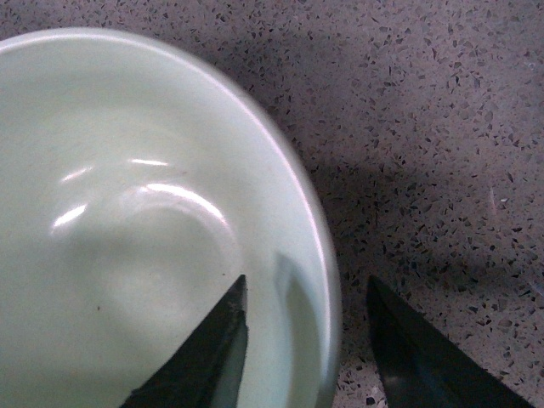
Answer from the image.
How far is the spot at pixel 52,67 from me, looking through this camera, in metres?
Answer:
0.087 metres.
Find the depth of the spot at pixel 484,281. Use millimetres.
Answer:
113 millimetres.
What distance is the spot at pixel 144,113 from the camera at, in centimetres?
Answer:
10.5 centimetres.
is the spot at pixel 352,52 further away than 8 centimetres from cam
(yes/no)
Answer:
Yes.
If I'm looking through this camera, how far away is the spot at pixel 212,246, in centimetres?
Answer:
12.6 centimetres.
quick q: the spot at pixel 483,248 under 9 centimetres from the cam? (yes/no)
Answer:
No.
